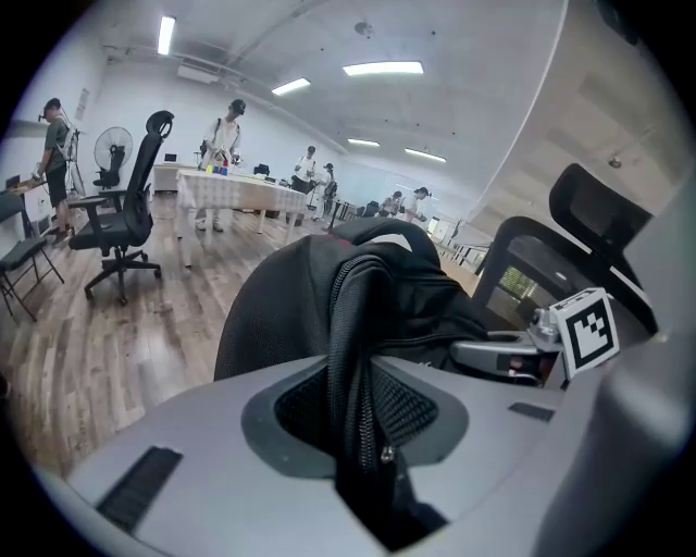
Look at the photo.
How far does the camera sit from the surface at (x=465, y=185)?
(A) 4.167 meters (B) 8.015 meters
(A) 4.167 meters
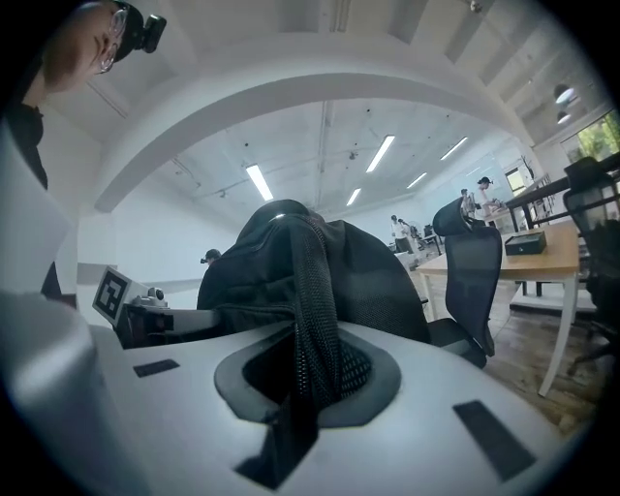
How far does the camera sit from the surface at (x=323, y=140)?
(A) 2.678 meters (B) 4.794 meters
(A) 2.678 meters
